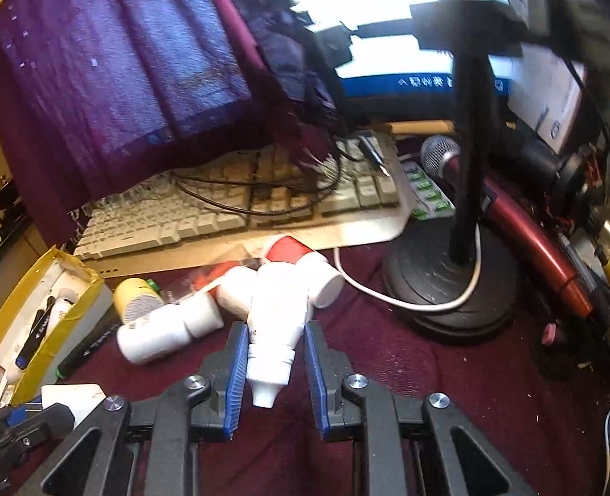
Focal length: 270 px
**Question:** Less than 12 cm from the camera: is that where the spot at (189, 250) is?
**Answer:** nope

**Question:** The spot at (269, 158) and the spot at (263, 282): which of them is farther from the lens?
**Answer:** the spot at (269, 158)

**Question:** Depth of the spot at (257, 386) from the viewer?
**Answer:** around 10.1 cm

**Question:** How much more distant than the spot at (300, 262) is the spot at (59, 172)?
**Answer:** around 10.4 cm

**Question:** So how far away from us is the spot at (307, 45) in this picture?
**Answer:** around 11.8 cm

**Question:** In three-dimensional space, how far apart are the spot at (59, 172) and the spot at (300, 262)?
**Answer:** around 41.0 cm

